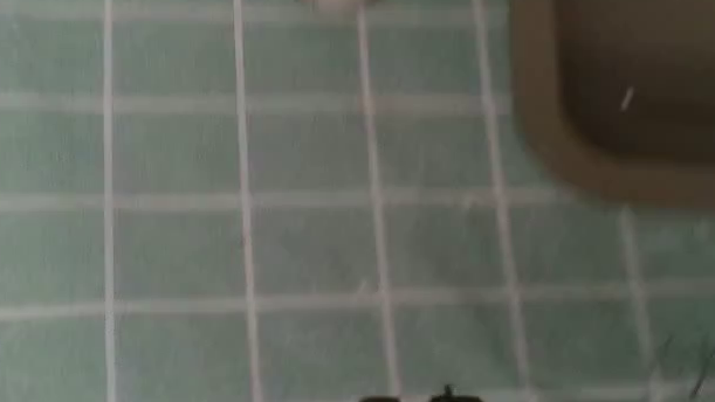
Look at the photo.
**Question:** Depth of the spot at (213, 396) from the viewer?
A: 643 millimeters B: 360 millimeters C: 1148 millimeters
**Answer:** B

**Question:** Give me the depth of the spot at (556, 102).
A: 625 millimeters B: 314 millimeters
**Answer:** B

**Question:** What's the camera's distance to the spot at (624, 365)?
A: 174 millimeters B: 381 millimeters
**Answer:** B

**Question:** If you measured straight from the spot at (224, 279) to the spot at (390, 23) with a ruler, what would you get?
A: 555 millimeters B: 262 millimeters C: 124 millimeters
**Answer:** C

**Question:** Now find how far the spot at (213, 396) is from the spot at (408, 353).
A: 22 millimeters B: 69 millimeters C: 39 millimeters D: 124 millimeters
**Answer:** B

